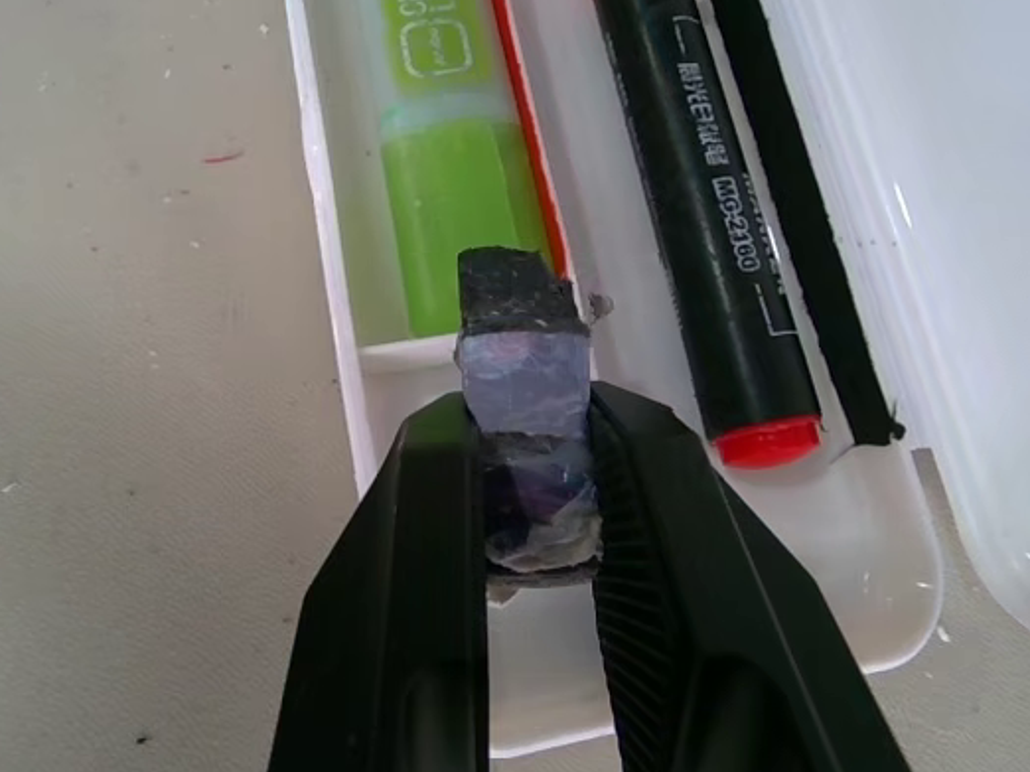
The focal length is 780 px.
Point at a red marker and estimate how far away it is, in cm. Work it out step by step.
Pixel: (754, 387)
Edge pixels: (643, 179), (740, 151)
Size in pixels = sqrt((740 - 643)^2 + (179 - 151)^2) = 101 px
Physical size ≈ 1.6 cm
Depth = focal length * physical size / size in pixels = 780 * 1.6 / 101 = 12.4 cm
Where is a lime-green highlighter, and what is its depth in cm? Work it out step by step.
Pixel: (452, 139)
Edge pixels: (376, 106), (505, 84)
Size in pixels = sqrt((505 - 376)^2 + (106 - 84)^2) = 131 px
Physical size ≈ 2.3 cm
Depth = focal length * physical size / size in pixels = 780 * 2.3 / 131 = 13.7 cm
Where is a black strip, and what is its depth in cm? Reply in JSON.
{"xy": [758, 76], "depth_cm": 14.1}
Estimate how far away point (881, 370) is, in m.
0.130
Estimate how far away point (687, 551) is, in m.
0.066
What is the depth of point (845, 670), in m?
0.059
